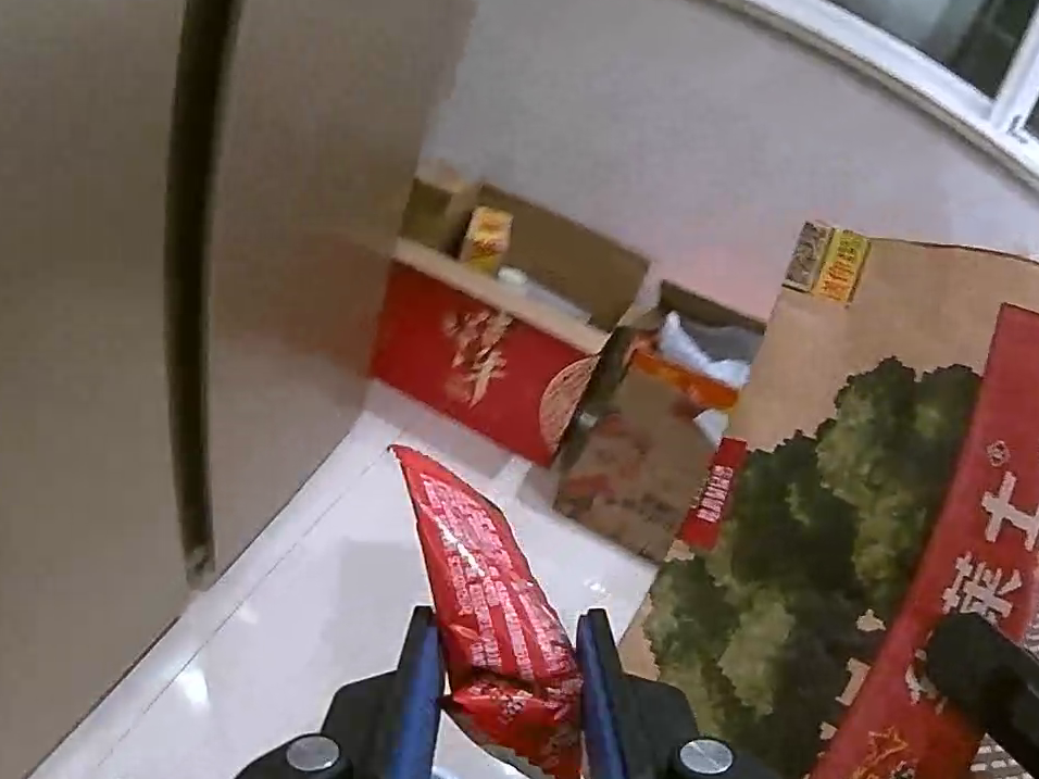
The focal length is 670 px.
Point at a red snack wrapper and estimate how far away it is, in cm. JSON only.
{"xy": [509, 653], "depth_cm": 10.8}
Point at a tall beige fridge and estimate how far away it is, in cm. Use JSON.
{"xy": [32, 113], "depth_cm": 29.1}
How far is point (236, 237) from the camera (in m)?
0.58
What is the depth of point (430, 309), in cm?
117.6
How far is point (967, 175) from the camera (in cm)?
87.5
